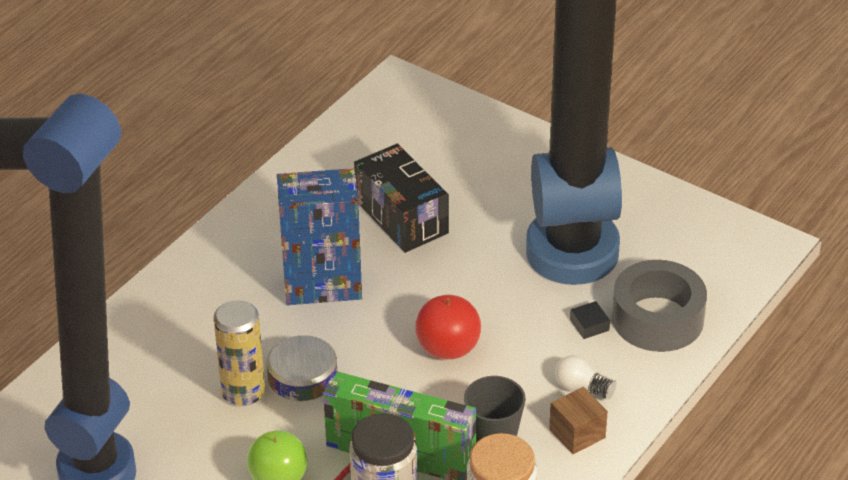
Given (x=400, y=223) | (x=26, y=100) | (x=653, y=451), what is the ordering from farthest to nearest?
(x=26, y=100) → (x=400, y=223) → (x=653, y=451)

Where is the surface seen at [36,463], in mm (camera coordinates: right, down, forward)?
(-454, 262, 2457)

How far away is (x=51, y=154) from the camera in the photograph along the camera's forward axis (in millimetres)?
2042

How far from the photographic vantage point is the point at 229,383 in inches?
98.15

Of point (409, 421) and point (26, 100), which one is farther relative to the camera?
point (26, 100)

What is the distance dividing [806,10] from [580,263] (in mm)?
1670

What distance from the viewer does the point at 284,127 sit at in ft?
12.775

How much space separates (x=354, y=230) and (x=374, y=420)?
0.309 metres

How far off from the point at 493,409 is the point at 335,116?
2.024 feet

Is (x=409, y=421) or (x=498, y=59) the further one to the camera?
(x=498, y=59)

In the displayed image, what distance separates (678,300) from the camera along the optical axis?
2638mm

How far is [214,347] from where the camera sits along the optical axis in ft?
8.510

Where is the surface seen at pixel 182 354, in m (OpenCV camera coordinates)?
(-0.298, 0.141, 2.585)

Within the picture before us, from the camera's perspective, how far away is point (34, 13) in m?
4.160

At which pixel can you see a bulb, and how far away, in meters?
(583, 375), 2.506 meters

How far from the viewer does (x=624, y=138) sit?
386.2 centimetres

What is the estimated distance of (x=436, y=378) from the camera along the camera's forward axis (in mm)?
2552

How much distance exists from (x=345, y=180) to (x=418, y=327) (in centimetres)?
20.1

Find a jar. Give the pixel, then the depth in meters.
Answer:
(383, 449), 2.319 meters
